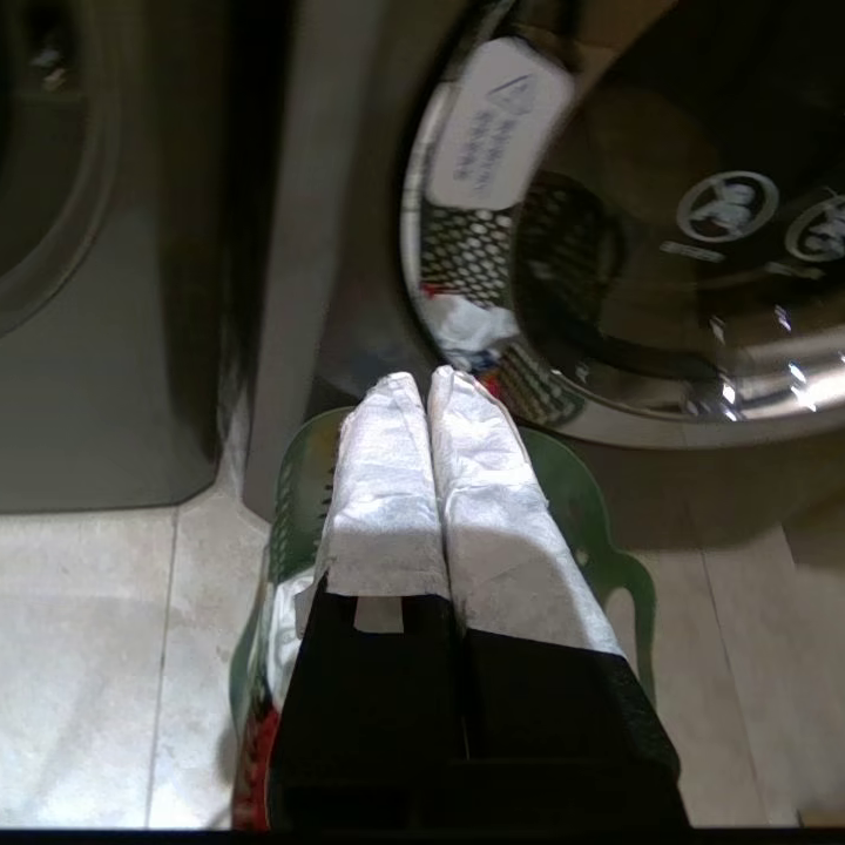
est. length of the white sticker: 9.6 cm
